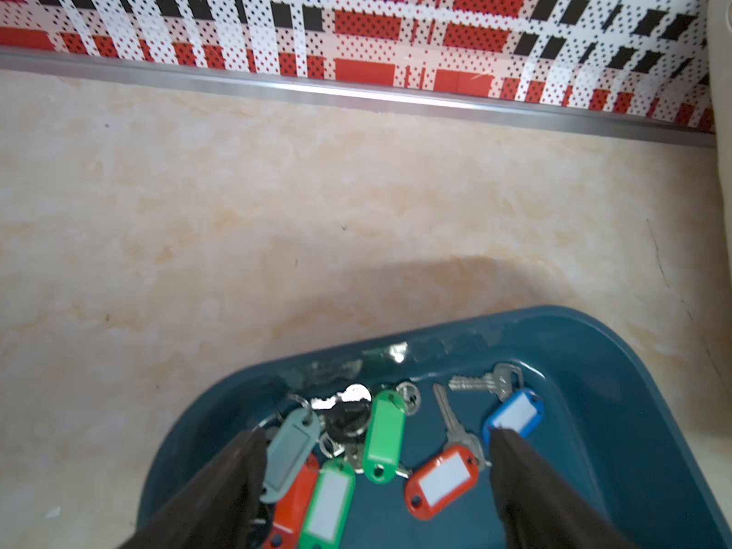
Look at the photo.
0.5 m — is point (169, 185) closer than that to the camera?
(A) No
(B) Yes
B
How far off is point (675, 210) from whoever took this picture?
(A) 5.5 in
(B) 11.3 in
B
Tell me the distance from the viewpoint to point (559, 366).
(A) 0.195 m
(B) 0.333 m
A
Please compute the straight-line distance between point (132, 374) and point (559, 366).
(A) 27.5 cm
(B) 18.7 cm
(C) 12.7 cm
A
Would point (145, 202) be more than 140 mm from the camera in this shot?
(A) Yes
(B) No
A
